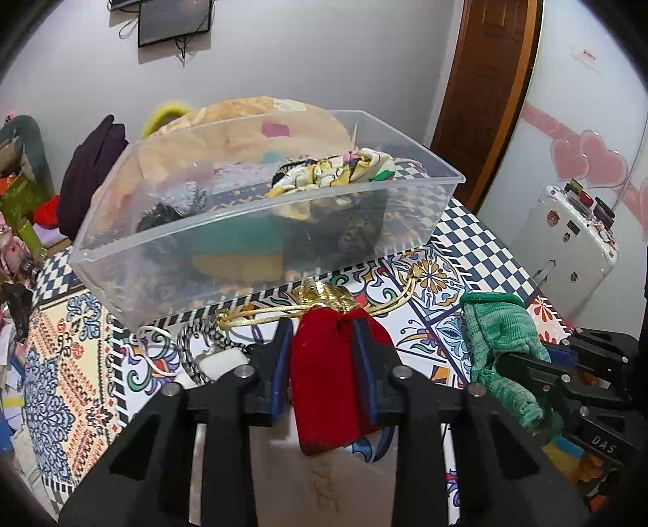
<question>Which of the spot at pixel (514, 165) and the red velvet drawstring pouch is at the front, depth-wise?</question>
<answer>red velvet drawstring pouch</answer>
